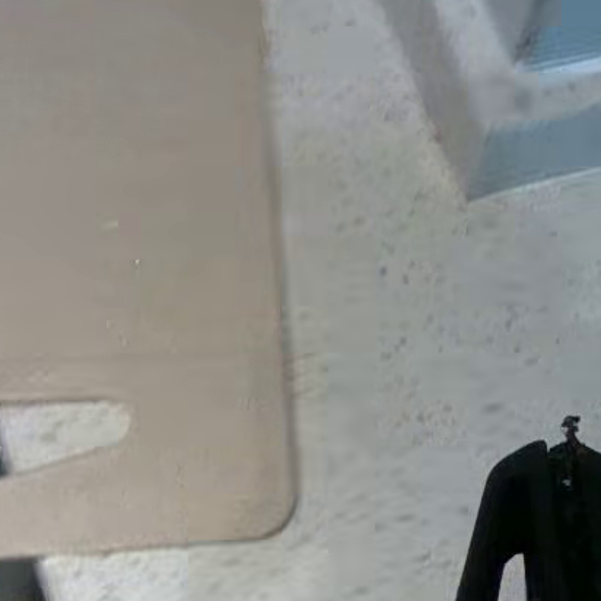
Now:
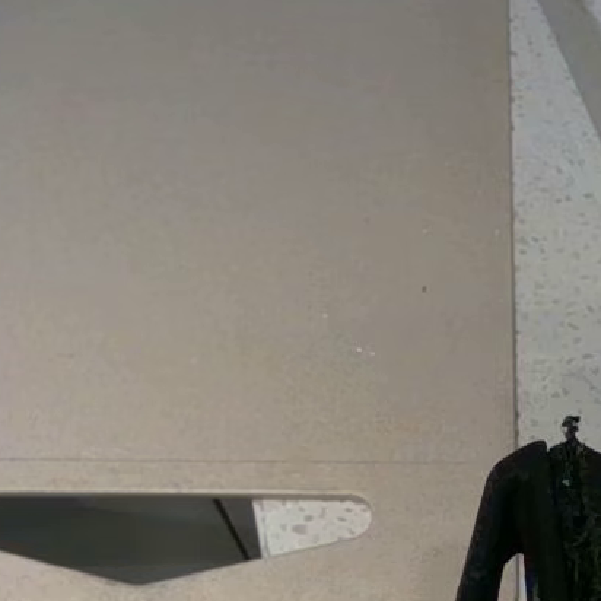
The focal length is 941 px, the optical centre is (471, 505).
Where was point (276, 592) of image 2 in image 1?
[31, 513]
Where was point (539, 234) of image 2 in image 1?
[296, 71]
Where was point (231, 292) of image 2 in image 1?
out of view
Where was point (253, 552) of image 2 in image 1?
[1, 463]
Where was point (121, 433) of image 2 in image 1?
out of view
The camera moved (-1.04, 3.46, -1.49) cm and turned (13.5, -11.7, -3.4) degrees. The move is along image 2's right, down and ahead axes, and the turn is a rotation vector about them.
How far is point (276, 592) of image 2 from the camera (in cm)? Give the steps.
Match in image 1: (31, 513)
Lens distortion: small
With the camera's turn undone = (31, 513) rotated by (-13.5, 11.7, 3.4) degrees = (234, 712)
Shift in y = 712 − 592 = 120 px
Pixels from centre = 712 − 505 = 207 px
Depth = (focal length × move down − pixels from centre × move ahead) ÷ shift = (941 × 3.46 − 207 × (-1.49)) ÷ 120 = (3255.86 − (-308.43)) ÷ 120 = 3564.29 ÷ 120 = 29.7 cm
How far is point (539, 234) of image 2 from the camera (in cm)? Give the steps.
Match in image 1: (296, 71)
Lens distortion: small
With the camera's turn undone = (296, 71) rotated by (-13.5, 11.7, 3.4) degrees = (514, 319)
Shift in y = 319 − 234 = 85 px
Pixels from centre = 319 − 505 = -186 px
Depth = (focal length × move down − pixels from centre × move ahead) ÷ shift = (941 × 3.46 − (-186) × (-1.49)) ÷ 85 = (3255.86 − 277.14) ÷ 85 = 2978.72 ÷ 85 = 35.0 cm
